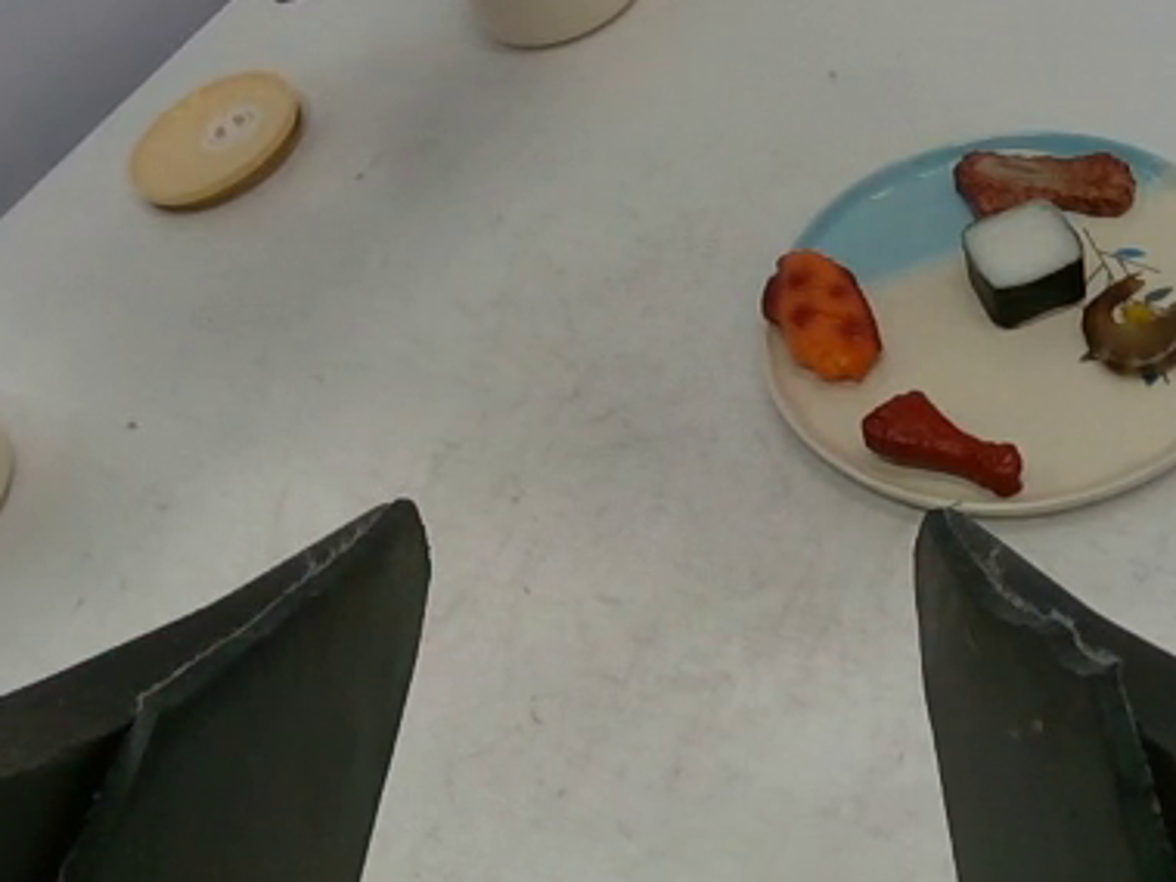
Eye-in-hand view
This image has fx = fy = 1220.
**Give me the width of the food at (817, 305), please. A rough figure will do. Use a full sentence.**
The physical width of the food at (817, 305) comes out to 37 millimeters.

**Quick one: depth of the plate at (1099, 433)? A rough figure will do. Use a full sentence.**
Relative to the camera, the plate at (1099, 433) sits at a depth of 462 millimeters.

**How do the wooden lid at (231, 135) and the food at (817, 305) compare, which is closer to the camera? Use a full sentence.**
Between the wooden lid at (231, 135) and the food at (817, 305), the one closer to the camera is the food.

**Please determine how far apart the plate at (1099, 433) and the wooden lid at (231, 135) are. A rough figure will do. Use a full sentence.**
In the real scene, the plate at (1099, 433) and the wooden lid at (231, 135) are separated by 569 millimeters, point to point.

